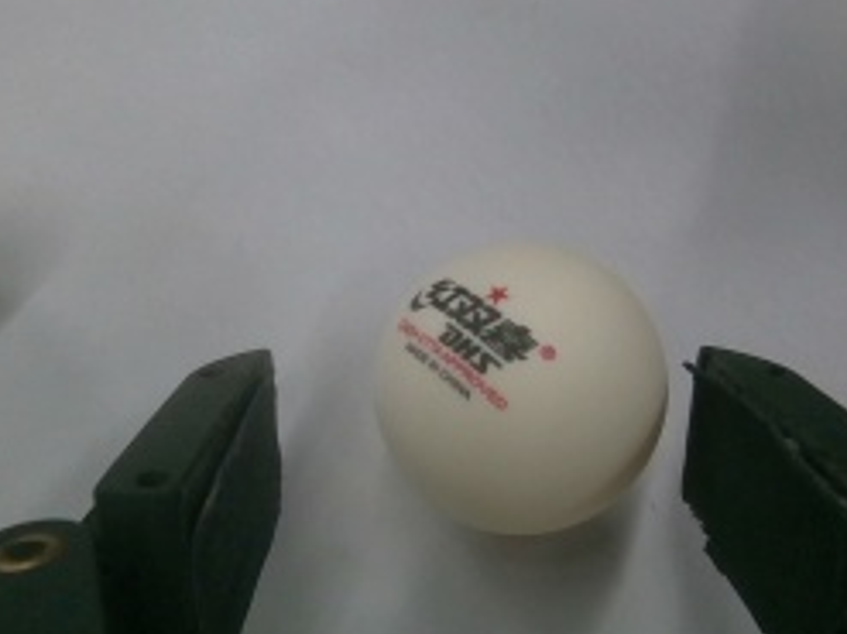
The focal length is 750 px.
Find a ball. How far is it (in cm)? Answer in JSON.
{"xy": [519, 361], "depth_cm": 8.4}
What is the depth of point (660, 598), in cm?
11.2
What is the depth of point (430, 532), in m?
0.113
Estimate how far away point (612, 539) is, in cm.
11.6
